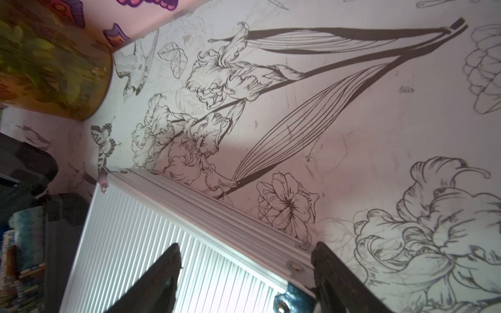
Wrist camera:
To get the tool pointing straight at the potted plant located at (54, 68), which way do I go and by how much, in millimeters? Use a full sentence.
Lining up the fingers on the potted plant located at (54, 68) means moving them 284 mm left and 77 mm up.

Moving forward 400 mm along where it's aimed, does the hand stay short of the potted plant located at (54, 68)?
nope

